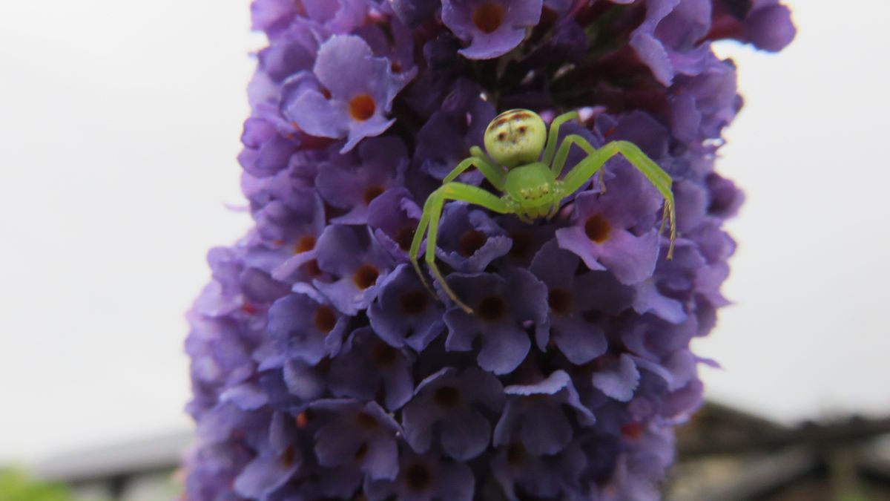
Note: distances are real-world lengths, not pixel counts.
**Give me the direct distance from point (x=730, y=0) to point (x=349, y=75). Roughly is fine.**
3 cm.

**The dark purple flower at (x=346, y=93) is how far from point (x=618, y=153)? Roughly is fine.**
2 cm.

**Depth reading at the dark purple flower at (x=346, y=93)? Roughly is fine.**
9 cm.

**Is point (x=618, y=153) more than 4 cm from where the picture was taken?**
Yep.

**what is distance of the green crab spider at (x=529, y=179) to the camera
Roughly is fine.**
8 cm.

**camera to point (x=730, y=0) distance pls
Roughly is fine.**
9 cm.

